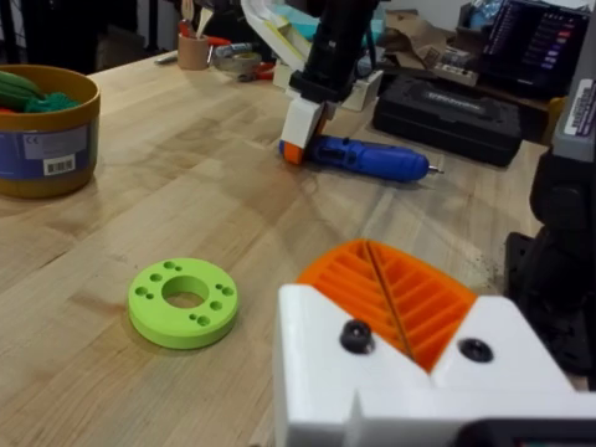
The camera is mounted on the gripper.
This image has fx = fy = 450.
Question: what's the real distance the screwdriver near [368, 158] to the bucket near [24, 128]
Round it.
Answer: About 40 cm

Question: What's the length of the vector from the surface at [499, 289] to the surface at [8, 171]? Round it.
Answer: About 50 cm

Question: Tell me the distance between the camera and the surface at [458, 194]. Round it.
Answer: About 63 cm

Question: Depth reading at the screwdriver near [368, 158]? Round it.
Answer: About 60 cm

